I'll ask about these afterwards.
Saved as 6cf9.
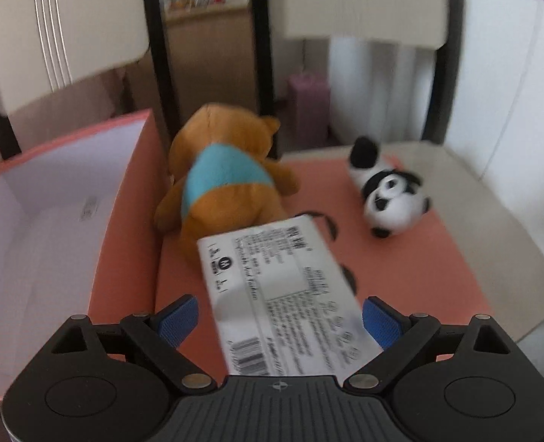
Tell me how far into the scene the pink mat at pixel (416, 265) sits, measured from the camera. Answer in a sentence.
The distance from the camera to the pink mat at pixel (416, 265) is 24.2 centimetres.
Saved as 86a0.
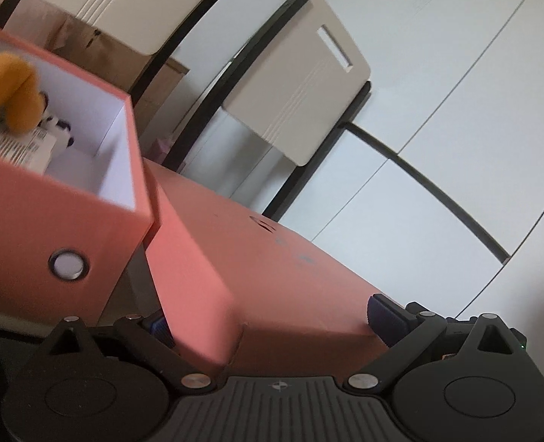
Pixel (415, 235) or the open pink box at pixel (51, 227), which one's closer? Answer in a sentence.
Of the open pink box at pixel (51, 227) and pixel (415, 235), the one in front from the camera's view is the open pink box at pixel (51, 227).
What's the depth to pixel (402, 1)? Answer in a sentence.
From where the picture was taken, pixel (402, 1) is about 72.2 centimetres away.
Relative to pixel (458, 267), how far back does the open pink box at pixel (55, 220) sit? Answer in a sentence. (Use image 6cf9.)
The range offset of the open pink box at pixel (55, 220) beyond pixel (458, 267) is 11.1 centimetres.
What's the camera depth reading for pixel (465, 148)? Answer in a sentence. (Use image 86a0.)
Pixel (465, 148) appears at a camera distance of 50.7 centimetres.
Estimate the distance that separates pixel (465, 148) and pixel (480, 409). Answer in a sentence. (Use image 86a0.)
The straight-line distance between pixel (465, 148) and pixel (480, 409) is 63.8 centimetres.
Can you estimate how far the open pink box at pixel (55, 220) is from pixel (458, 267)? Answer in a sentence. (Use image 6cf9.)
Between pixel (458, 267) and the open pink box at pixel (55, 220), the distance is 53.4 centimetres.
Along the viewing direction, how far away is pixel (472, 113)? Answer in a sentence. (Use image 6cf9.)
The distance from the camera to pixel (472, 113) is 36.9 centimetres.
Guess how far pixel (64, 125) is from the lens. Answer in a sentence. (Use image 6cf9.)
The depth of pixel (64, 125) is 50.8 centimetres.
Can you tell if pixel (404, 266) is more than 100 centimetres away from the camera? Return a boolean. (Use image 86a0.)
false
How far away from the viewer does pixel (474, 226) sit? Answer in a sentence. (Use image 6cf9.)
The camera depth at pixel (474, 226) is 31.3 centimetres.
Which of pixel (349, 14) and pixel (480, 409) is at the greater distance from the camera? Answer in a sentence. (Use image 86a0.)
As for pixel (349, 14) and pixel (480, 409), the farther away is pixel (349, 14).
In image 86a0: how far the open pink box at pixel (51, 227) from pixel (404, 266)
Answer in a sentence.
The direct distance between the open pink box at pixel (51, 227) and pixel (404, 266) works out to 57.1 centimetres.
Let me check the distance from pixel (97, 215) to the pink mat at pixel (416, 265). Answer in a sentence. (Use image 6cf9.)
The estimated distance from the pink mat at pixel (416, 265) to pixel (97, 215) is 40.1 centimetres.
